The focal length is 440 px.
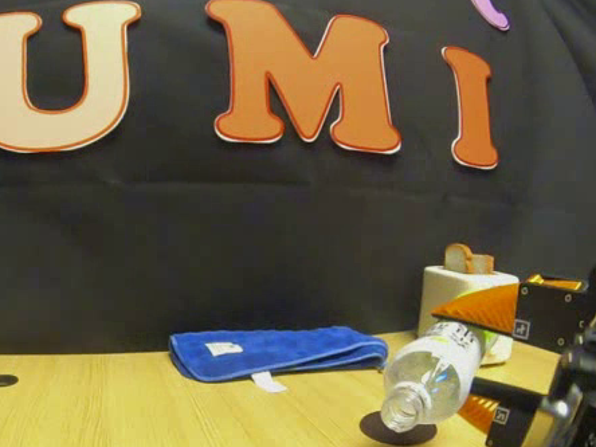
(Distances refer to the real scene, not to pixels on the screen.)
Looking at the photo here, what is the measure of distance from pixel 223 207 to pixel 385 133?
1.255 ft

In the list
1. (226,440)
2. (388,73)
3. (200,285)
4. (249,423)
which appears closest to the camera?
(226,440)

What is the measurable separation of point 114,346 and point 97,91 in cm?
52.5

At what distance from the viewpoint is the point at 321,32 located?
2.664 feet

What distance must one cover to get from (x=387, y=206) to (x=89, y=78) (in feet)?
2.03

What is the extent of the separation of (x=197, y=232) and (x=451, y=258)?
50.8cm

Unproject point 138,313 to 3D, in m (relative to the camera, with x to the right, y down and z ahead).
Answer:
(-0.277, 0.181, 0.703)

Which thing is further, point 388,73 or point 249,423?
point 388,73

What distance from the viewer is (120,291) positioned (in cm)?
68.7

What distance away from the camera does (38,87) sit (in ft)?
2.03

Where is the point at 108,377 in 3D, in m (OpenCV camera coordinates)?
(-0.289, 0.282, 0.592)

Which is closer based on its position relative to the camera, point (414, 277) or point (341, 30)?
point (341, 30)

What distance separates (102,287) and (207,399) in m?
0.29

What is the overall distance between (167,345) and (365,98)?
66.7 cm

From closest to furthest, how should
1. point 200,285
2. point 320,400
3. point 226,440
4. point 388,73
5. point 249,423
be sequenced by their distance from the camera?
1. point 226,440
2. point 249,423
3. point 320,400
4. point 200,285
5. point 388,73

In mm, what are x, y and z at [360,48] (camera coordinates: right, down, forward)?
(171, -397, 831)

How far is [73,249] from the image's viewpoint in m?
0.65

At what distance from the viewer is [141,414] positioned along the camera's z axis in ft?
1.58

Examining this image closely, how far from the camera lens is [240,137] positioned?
755 millimetres

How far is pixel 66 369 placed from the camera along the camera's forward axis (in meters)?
0.59

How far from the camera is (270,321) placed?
808 mm

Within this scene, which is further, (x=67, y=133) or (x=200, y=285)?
(x=200, y=285)

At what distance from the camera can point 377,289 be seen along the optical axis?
0.89m
